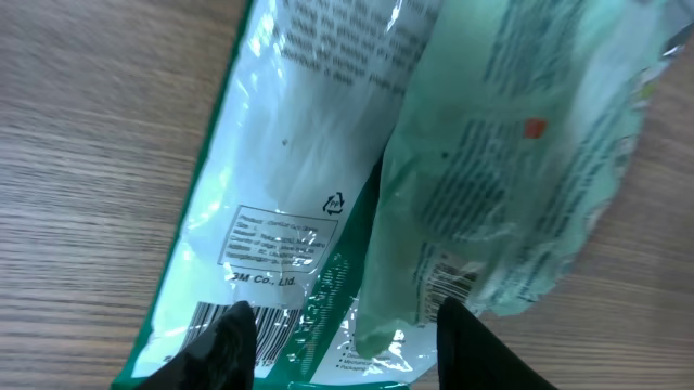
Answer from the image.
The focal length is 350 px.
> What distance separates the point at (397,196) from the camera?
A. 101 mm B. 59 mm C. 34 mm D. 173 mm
A
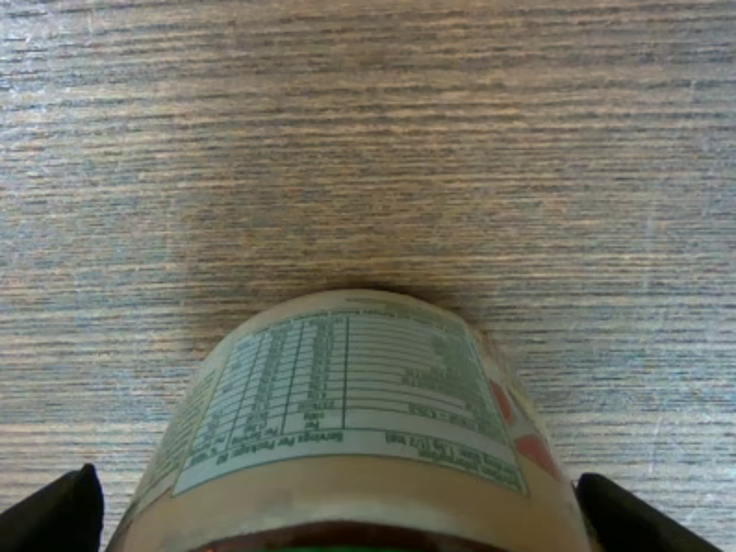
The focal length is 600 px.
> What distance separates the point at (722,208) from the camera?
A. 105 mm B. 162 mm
A
